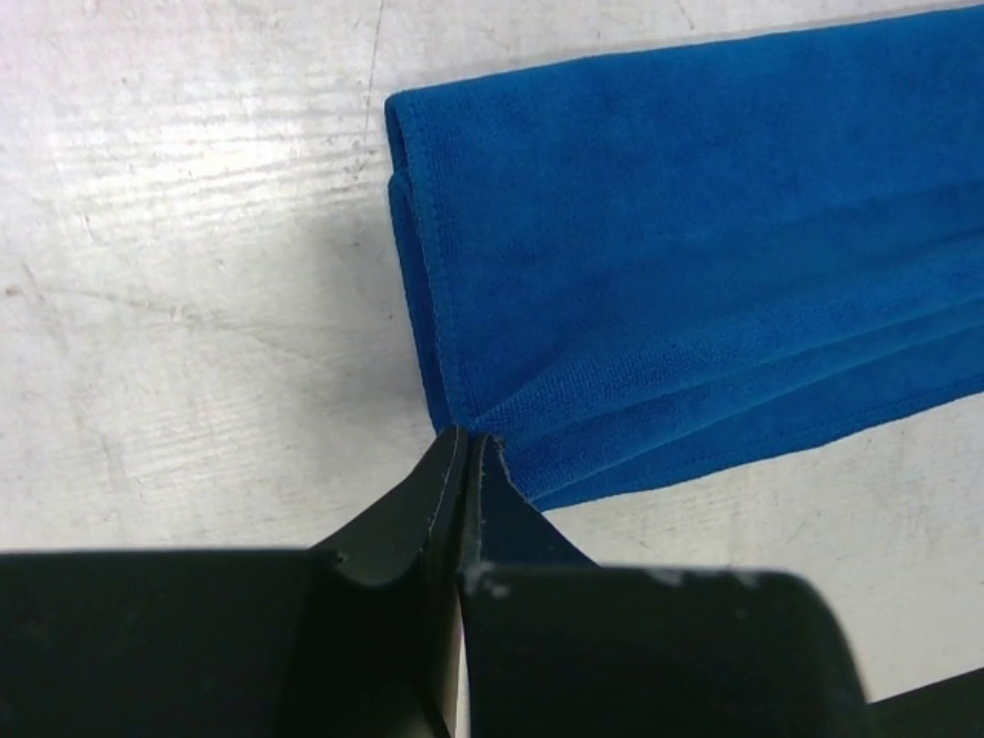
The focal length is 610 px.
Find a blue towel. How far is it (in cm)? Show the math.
Pixel: (688, 262)
Endpoints: (676, 47), (750, 460)
Span in the image = sqrt((750 - 676)^2 + (460 - 47)^2) = 420 px
Physical span ≈ 16.0 cm
Distance from the camera = focal length * physical span / span in the image = 610 * 16.0 / 420 = 23.2 cm
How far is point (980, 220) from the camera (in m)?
0.237
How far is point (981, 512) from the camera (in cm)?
29.7
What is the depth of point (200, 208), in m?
0.186
